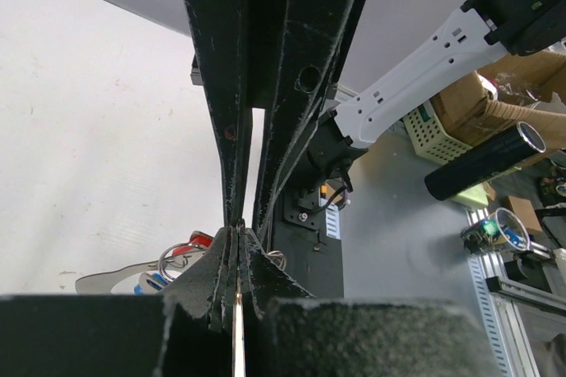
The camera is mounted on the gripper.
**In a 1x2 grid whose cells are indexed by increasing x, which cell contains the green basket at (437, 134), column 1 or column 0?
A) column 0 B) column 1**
B

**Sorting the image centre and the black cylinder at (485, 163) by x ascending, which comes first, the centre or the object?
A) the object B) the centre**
B

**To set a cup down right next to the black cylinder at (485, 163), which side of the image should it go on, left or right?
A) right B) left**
A

